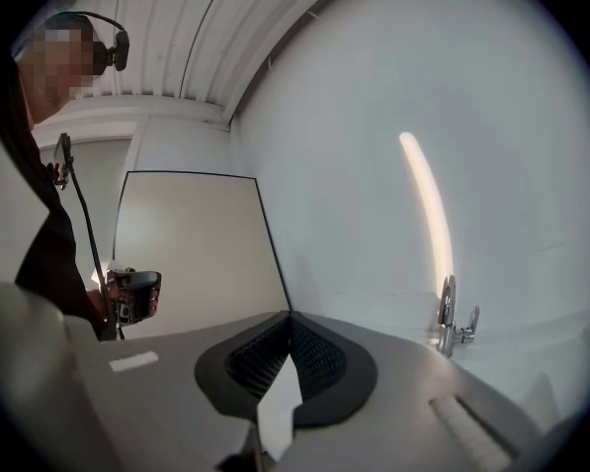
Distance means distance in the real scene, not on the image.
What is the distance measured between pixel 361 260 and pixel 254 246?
0.629 meters

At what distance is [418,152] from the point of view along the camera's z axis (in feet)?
1.156

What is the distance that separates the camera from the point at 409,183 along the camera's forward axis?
390 mm

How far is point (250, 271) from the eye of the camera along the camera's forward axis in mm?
839

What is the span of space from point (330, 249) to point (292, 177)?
0.456 meters

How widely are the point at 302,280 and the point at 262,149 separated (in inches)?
38.32

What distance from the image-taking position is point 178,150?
1.118 m

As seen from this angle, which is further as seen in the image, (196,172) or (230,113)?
(230,113)

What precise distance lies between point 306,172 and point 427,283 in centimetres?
68.2

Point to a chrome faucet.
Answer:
[449, 320]

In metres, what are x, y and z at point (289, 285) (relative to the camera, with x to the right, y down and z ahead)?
(-0.036, 0.299, 0.878)

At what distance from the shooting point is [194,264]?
26.68 inches

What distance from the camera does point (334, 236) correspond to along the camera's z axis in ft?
2.046

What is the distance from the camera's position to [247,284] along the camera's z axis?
0.799 m

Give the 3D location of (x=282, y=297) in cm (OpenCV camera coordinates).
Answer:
(-7.9, 37.8, 88.1)

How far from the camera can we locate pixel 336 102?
0.544 meters

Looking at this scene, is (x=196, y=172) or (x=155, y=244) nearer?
(x=155, y=244)

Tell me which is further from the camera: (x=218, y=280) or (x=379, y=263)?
(x=218, y=280)
